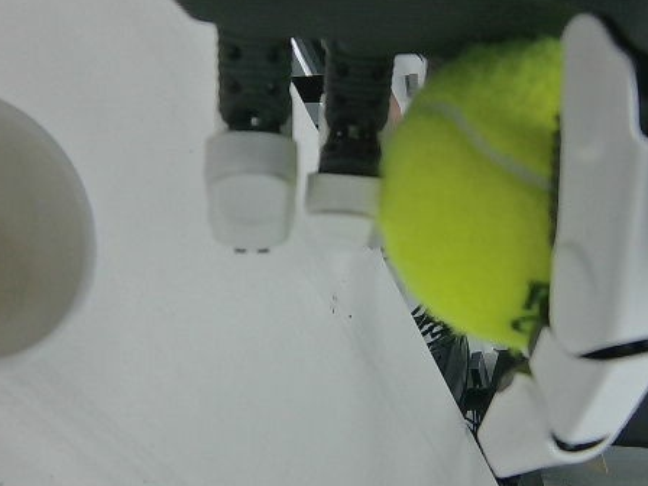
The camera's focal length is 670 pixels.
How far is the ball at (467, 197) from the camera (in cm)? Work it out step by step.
Actual span: about 5.0 cm
Endpoints: (460, 332), (476, 48)
Span in the image = sqrt((476 - 460)^2 + (332 - 48)^2) = 284 px
Distance = focal length * actual span / span in the image = 670 * 5.0 / 284 = 11.8 cm
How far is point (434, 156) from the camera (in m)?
0.113
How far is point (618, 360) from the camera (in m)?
0.093
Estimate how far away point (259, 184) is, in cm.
13.3
